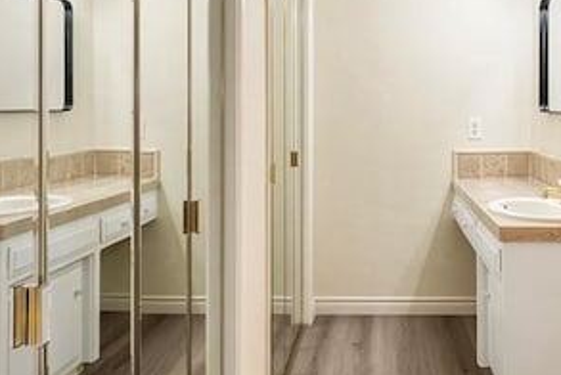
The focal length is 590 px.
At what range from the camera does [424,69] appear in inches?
137

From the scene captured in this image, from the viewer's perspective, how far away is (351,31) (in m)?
3.54

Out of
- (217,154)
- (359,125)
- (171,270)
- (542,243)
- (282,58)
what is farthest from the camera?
(359,125)

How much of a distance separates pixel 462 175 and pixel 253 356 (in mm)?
1946

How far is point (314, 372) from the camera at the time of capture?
3018 mm

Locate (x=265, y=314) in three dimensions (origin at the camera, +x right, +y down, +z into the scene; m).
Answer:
(-0.04, 0.46, 2.31)

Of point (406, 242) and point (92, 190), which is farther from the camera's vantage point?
point (406, 242)

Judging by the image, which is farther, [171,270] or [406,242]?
[406,242]

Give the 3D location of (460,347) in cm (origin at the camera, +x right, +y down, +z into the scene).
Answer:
(98, 86, 320)

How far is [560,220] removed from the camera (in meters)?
2.16

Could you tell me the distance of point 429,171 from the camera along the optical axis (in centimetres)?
356

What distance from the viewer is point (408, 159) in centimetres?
358

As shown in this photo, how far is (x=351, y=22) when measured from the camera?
3532 millimetres

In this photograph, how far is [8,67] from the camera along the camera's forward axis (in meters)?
0.84

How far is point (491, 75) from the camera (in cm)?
341

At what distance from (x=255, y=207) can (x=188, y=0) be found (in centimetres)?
77

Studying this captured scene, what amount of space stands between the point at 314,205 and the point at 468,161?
983 millimetres

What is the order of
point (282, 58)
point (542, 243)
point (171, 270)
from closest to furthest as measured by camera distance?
point (171, 270), point (542, 243), point (282, 58)

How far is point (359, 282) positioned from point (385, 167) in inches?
29.0

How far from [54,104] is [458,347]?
276 cm

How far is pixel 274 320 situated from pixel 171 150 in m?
1.58

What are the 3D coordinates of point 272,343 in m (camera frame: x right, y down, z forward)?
(-0.01, 0.68, 2.77)

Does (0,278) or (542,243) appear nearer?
(0,278)
